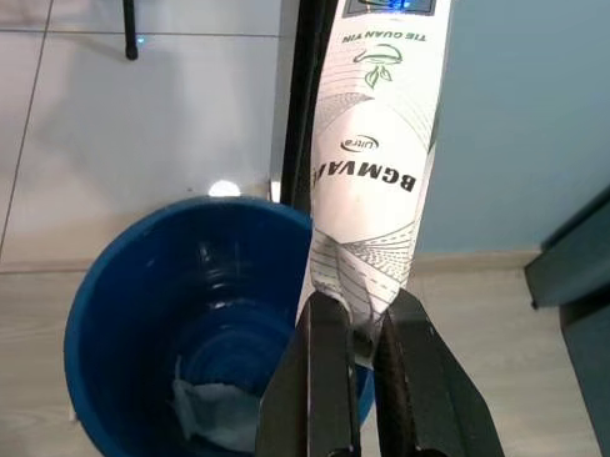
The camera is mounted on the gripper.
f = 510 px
Input: Would the surface at (576, 83) be more than 20 cm from the camera in this shot? Yes or no?
Output: Yes
Input: How long would a straight line from the surface at (240, 435) to the surface at (206, 66) be?
Output: 70.7 cm
Input: Distance of the surface at (576, 83) relative to the surface at (568, 416)?
Output: 57.2 cm
Input: If I'm looking through this camera, how far away is the surface at (240, 435)?
Output: 70.3 cm
Input: Identify the one closer to the camera: the surface at (310, 437) or the surface at (568, 416).
Output: The surface at (310, 437)
Input: is the surface at (191, 314) more distant from the lens than the surface at (118, 51)
Yes or no?
Output: No
Input: depth of the surface at (206, 66)
Output: 102.8 cm
